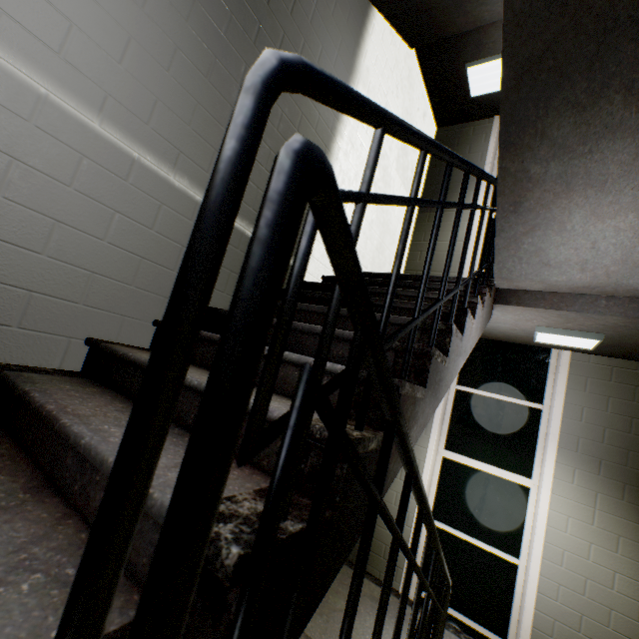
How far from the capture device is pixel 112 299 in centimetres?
167

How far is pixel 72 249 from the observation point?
1.50 m

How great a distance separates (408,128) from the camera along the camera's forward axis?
89 cm

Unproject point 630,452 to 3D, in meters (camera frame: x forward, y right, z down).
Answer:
(3.28, 3.19, 1.37)

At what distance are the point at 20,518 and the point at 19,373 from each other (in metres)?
0.77

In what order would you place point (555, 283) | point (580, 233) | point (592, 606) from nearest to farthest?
point (580, 233) → point (555, 283) → point (592, 606)

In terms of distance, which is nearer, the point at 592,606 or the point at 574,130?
the point at 574,130

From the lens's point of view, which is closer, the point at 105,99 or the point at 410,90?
the point at 105,99

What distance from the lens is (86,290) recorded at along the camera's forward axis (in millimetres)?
1573

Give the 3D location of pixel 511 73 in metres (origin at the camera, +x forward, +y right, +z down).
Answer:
(1.71, 1.03, -1.32)

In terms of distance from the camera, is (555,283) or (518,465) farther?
(518,465)

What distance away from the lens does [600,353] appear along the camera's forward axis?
11.5 ft

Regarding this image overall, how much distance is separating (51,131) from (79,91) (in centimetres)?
24

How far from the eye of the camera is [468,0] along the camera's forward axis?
3.31m

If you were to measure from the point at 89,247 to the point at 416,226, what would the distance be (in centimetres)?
467

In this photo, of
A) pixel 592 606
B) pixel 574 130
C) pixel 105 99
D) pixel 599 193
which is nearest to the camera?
pixel 105 99

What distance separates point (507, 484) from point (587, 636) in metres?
1.36

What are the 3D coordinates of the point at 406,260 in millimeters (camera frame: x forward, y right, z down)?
(5125, 1401, -953)

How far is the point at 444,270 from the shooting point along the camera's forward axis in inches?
60.3

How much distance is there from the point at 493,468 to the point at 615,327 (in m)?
2.24

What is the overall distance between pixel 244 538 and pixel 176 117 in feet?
6.90

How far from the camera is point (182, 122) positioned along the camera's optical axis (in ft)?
6.08

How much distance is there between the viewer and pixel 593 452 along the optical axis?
342 cm
